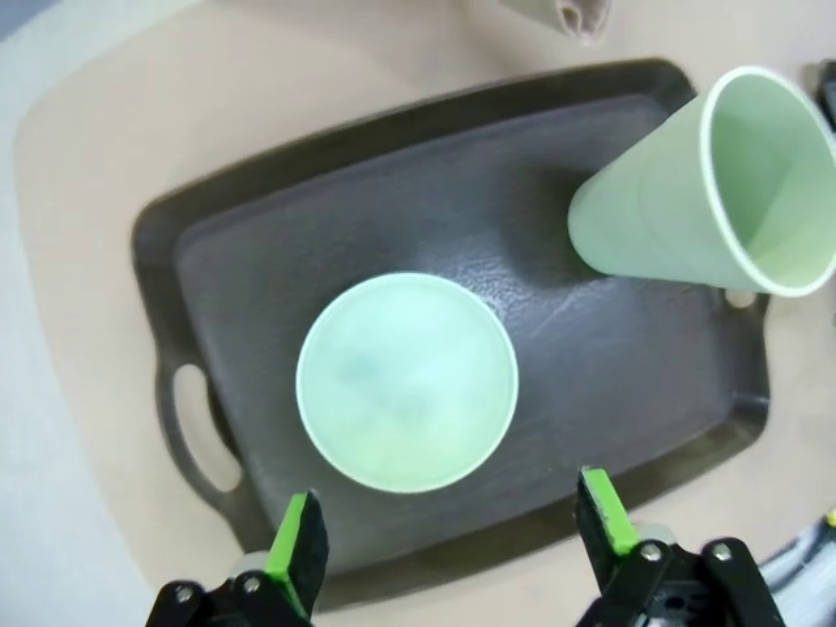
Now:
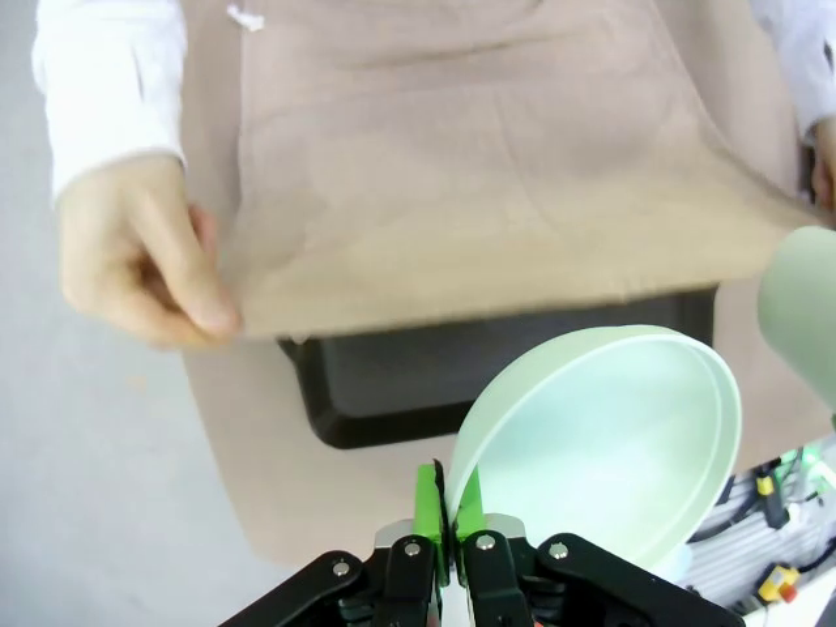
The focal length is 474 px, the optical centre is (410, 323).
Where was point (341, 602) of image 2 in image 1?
on the gripper
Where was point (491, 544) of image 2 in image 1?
on the gripper
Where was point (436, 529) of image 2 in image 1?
on the gripper
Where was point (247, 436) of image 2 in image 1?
hidden
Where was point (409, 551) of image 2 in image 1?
on the gripper
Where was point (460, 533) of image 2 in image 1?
on the gripper
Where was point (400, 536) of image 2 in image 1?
on the gripper
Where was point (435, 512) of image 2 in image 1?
on the gripper
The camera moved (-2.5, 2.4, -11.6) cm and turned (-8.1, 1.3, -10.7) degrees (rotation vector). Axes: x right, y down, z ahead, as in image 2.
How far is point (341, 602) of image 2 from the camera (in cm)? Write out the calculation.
In image 1: it moves with the camera, so can't triangulate
Estimated depth ≈ 8.8 cm
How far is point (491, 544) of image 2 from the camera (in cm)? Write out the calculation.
In image 1: it moves with the camera, so can't triangulate
Estimated depth ≈ 10.0 cm
